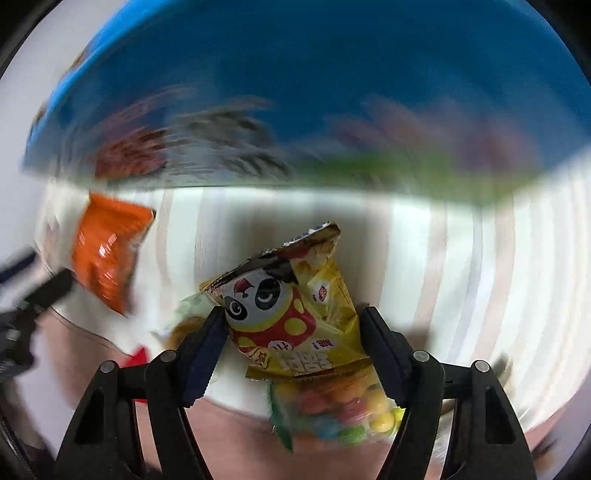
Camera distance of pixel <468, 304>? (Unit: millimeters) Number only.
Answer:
114
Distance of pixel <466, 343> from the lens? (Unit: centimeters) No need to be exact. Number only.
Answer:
11
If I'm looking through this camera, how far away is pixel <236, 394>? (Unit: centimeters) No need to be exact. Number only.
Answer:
15
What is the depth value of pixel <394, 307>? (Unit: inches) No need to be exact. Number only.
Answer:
5
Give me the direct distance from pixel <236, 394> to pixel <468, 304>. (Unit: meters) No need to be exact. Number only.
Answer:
0.18
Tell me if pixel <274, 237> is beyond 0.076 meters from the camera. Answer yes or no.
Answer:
Yes.
